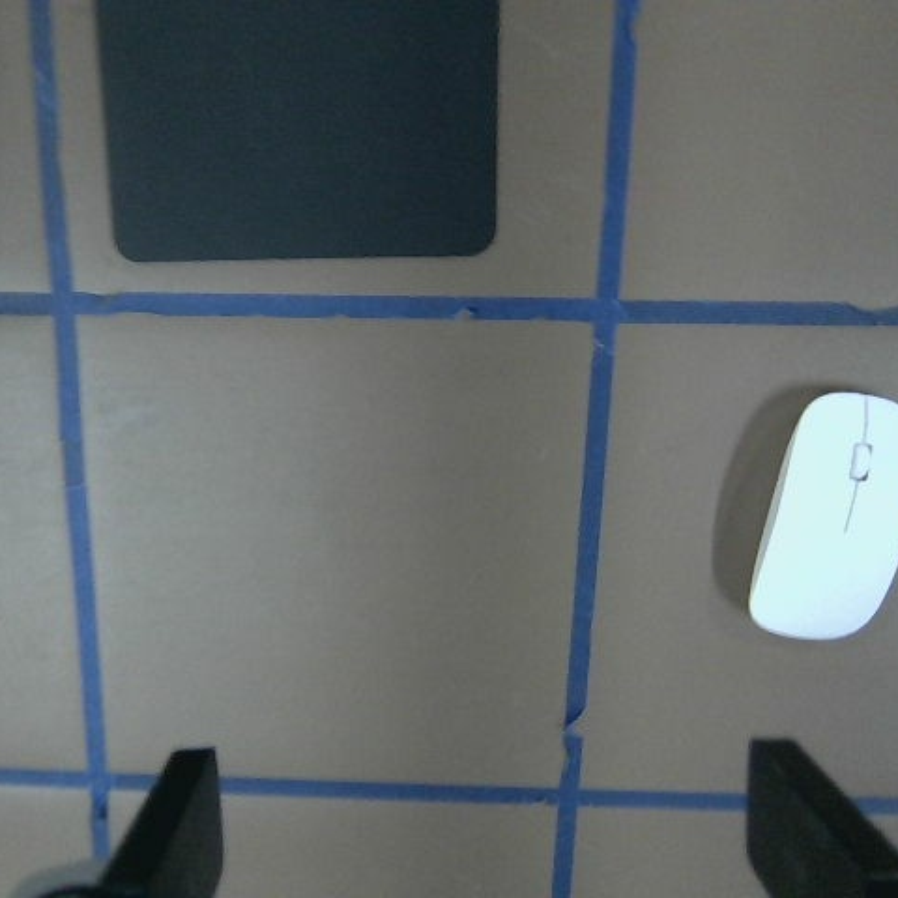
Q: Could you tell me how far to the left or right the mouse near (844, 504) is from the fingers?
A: 17.1 centimetres right or so.
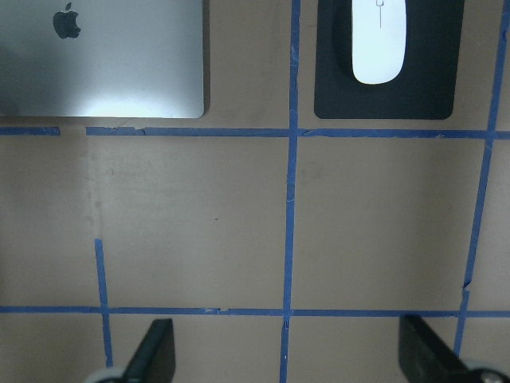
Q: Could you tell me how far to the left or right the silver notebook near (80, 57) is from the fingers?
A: 21.3 centimetres left or so.
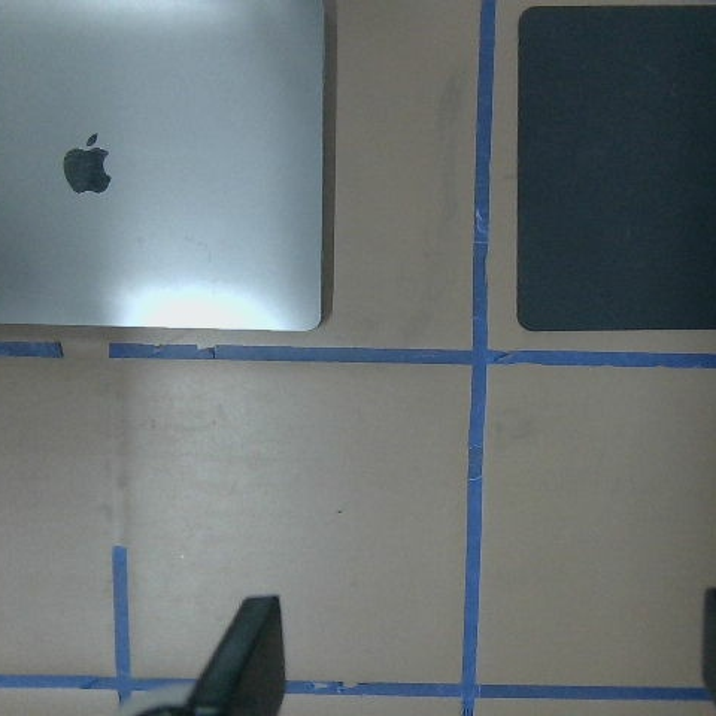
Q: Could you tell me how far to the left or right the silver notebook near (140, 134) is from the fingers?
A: 20.4 centimetres left or so.
